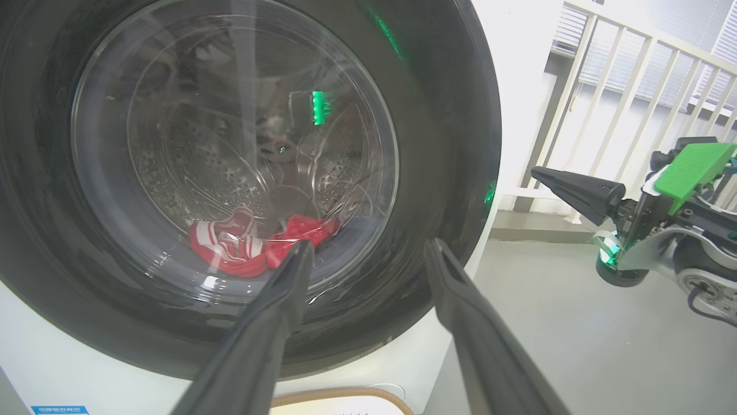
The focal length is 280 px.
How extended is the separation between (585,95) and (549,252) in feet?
2.730

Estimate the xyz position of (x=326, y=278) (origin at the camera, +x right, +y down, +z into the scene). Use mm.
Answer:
(-57, 72, 362)

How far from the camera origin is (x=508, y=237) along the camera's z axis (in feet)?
4.868

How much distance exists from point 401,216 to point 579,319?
987 millimetres

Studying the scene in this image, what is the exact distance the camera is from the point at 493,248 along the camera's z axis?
1376mm

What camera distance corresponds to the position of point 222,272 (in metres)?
0.360

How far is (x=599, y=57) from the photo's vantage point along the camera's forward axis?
129.5 centimetres

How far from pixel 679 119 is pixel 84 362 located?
8.498 feet

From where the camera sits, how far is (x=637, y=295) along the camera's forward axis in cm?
112.0

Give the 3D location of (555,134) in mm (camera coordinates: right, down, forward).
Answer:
(1009, -482, 1503)

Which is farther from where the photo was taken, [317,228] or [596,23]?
[596,23]

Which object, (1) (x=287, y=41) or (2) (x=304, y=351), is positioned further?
(2) (x=304, y=351)

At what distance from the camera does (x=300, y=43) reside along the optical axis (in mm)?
244

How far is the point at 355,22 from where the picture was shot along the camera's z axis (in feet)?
0.715

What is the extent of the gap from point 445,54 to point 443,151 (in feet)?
0.267

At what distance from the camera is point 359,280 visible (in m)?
0.340

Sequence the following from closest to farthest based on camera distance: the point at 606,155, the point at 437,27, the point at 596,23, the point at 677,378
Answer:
1. the point at 437,27
2. the point at 677,378
3. the point at 596,23
4. the point at 606,155

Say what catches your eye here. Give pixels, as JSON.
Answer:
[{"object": "washing machine door", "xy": [235, 115]}]
